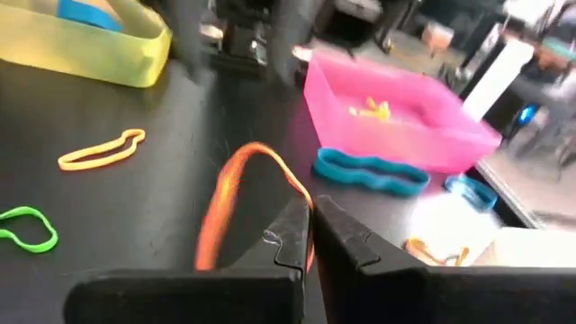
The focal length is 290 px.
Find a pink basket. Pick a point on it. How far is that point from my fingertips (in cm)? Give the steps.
Where the fingertips would meet: pixel (314, 210), depth: about 10.9 cm
Pink basket: pixel (430, 138), depth: about 37.2 cm
Forward = object depth - fingertip depth = 37.2 - 10.9 = 26.3 cm
Right of the fingertips: about 17.4 cm
Down from the fingertips: about -4.7 cm
Total distance = sqrt(forward^2 + right^2 + down^2) = sqrt(26.3^2 + 17.4^2 + (-4.7)^2) = 31.9 cm
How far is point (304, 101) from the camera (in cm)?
47.4
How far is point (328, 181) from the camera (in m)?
0.337
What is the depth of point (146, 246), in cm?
21.5
